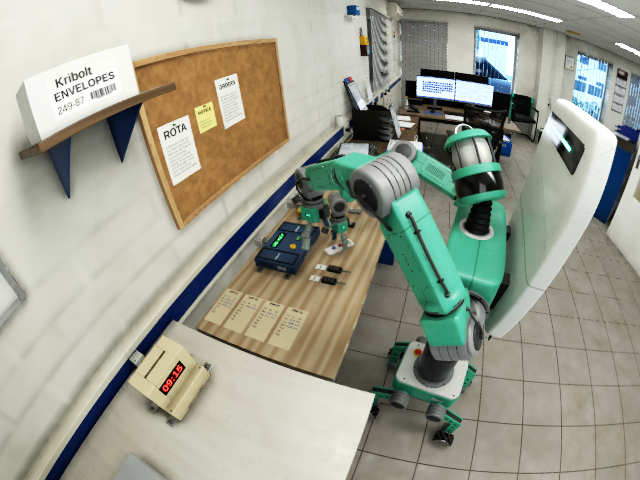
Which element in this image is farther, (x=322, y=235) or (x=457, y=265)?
(x=322, y=235)

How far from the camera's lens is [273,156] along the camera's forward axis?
150.0cm

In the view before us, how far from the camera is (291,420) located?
62.6 centimetres

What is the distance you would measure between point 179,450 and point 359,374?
121.7cm

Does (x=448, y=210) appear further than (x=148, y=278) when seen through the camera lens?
Yes

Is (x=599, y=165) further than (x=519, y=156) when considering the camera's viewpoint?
No

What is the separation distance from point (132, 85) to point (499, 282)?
0.903m

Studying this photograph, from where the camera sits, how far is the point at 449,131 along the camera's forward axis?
301.4 centimetres

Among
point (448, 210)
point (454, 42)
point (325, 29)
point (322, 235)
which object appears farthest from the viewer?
point (454, 42)

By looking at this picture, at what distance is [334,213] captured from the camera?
1.183 metres

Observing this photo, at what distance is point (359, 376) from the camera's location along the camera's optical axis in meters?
1.564

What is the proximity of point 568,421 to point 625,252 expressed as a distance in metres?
2.308

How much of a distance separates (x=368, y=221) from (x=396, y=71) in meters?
5.192

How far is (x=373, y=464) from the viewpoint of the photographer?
1.135 meters

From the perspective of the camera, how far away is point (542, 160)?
0.558 metres

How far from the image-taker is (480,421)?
3.975 ft

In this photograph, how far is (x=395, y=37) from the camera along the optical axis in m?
4.666

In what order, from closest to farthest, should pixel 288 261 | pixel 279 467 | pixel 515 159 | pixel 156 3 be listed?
pixel 279 467 → pixel 156 3 → pixel 288 261 → pixel 515 159

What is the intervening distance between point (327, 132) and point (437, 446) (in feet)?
7.340

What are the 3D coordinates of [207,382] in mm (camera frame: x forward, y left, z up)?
(717, 325, -411)

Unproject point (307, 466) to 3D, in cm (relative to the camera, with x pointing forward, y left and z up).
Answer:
(52.7, 2.9, -53.0)

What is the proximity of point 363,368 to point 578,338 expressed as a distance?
1.669 m

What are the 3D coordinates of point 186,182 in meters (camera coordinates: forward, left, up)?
(0.941, 0.478, 0.206)
